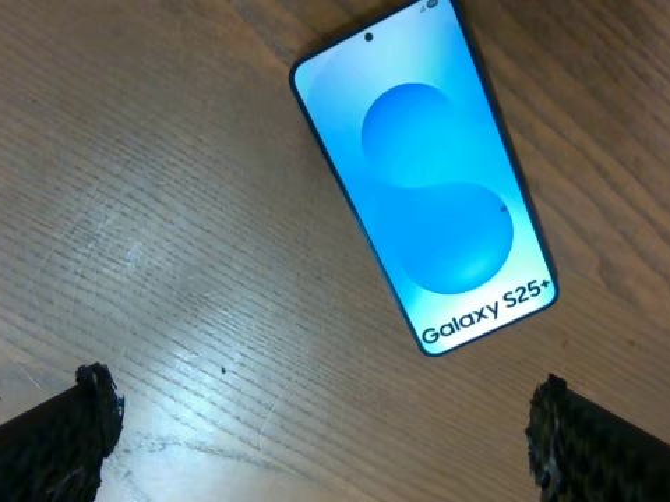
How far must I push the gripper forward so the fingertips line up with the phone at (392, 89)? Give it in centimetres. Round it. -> Estimated 13 cm.
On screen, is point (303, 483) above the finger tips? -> No.
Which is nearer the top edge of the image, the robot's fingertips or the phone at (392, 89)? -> The phone at (392, 89) is closer to the top edge than the robot's fingertips.
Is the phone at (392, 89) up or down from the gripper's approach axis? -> You'd move up.
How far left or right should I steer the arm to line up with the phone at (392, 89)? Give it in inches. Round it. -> Best guess: 1 in to the right.
